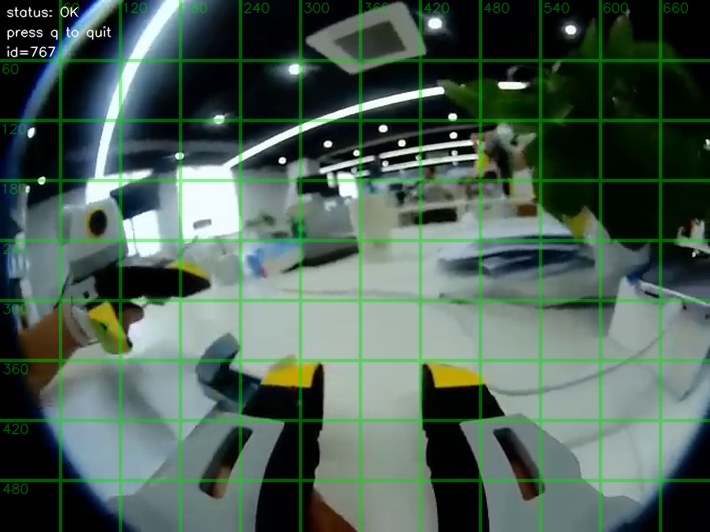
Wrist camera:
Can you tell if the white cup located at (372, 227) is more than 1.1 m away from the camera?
nope

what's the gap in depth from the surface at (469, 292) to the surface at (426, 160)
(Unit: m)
4.8

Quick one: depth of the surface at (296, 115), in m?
3.6

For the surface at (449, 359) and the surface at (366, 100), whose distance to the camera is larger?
surface at (366, 100)

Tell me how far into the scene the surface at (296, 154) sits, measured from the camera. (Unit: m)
5.4

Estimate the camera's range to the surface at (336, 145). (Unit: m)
5.2

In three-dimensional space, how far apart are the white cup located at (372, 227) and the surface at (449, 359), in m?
0.3

